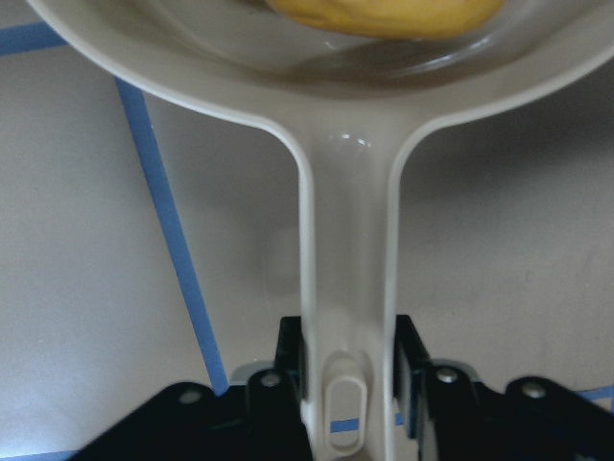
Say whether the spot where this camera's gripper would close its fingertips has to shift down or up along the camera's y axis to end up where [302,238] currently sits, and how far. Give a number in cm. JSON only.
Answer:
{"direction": "up", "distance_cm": 3.6}

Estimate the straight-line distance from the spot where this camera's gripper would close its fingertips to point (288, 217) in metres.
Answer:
0.078

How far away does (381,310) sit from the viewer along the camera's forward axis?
144 millimetres

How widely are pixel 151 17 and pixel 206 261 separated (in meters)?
0.114

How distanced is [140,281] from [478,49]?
0.190 metres

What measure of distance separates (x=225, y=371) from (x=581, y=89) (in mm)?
229

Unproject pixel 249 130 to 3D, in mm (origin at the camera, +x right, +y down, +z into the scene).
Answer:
(-29, -44, 200)

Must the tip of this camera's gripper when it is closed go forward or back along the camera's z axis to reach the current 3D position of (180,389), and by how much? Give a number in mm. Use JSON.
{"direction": "back", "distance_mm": 56}

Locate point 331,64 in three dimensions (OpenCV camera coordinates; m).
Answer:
(0.007, -0.065, 0.176)

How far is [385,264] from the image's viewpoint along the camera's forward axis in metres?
0.143

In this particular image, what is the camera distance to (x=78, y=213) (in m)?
0.215

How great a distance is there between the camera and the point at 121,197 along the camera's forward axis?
0.696ft

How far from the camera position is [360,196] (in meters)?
0.147

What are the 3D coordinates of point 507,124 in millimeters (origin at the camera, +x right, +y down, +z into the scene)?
(87, -47, 203)

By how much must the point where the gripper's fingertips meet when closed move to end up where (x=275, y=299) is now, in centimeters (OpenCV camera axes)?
(-3.2, -0.2, 7.9)

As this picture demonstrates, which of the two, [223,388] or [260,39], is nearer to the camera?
[260,39]

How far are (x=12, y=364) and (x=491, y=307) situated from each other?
268mm

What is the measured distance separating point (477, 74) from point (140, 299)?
19.1 cm

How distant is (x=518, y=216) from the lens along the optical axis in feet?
0.728

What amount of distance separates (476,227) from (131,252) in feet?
0.566

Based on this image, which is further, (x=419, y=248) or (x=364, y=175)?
(x=419, y=248)

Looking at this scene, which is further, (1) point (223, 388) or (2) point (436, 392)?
(1) point (223, 388)

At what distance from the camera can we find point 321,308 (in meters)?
0.148

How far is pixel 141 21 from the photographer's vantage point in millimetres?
158

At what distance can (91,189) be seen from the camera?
0.210m

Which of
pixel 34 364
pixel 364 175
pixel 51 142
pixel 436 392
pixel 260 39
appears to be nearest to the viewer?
pixel 436 392

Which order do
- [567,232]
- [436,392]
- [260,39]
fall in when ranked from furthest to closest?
1. [567,232]
2. [260,39]
3. [436,392]
